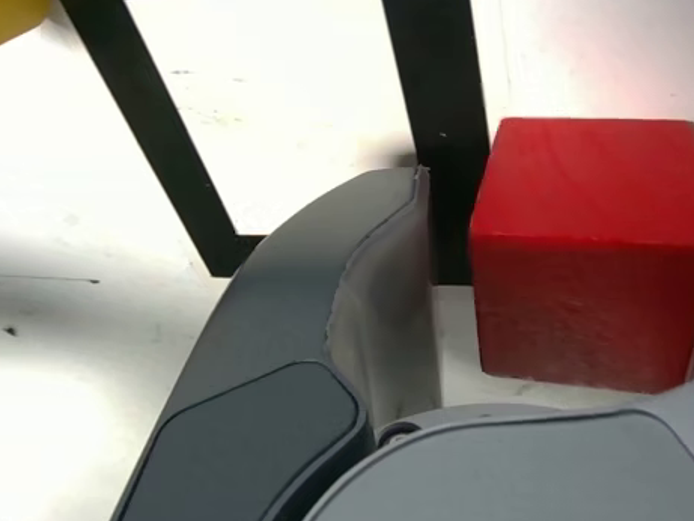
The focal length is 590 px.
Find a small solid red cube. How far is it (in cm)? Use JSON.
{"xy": [595, 250], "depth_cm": 9.5}
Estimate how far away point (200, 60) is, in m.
0.140
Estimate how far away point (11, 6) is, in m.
0.126
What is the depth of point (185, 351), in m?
0.226
